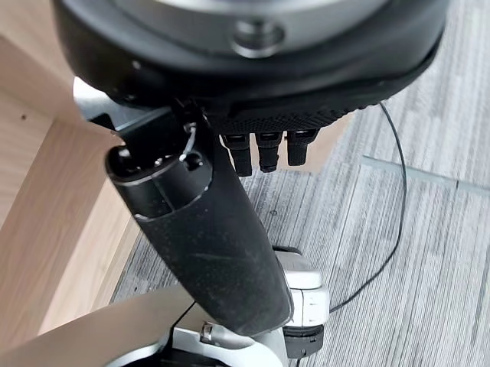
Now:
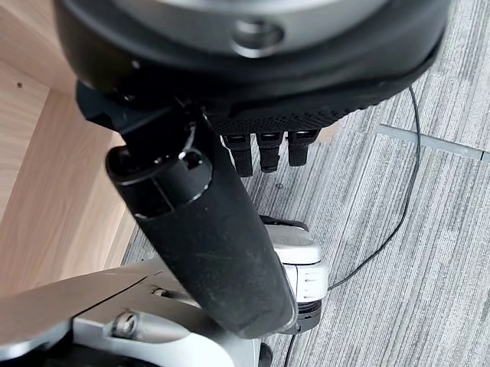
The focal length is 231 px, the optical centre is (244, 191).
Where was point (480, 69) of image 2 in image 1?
[448, 107]
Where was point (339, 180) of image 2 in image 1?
[329, 207]
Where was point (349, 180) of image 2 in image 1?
[338, 207]
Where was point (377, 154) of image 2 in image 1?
[363, 183]
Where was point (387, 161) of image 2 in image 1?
[372, 190]
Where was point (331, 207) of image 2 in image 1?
[323, 233]
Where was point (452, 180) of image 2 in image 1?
[433, 208]
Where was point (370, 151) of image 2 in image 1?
[356, 180]
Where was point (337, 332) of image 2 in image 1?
[333, 362]
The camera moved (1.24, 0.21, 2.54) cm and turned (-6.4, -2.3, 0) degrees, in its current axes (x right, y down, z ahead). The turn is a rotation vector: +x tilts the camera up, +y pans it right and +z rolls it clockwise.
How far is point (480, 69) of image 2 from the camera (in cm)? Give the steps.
In image 1: (448, 107)
Lens distortion: small
Without the rotation = (448, 107) rotated by (6.4, 2.3, 0) degrees = (476, 72)
Parallax in x = 476 − 480 = -4 px, too small to triangulate
Depth by eye ≈ 54.1 cm
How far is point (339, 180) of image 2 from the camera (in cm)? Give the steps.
In image 1: (329, 207)
Lens distortion: small
Without the rotation = (329, 207) rotated by (6.4, 2.3, 0) degrees = (340, 181)
Parallax in x = 340 − 339 = 1 px, too small to triangulate
Depth by eye ≈ 58.6 cm
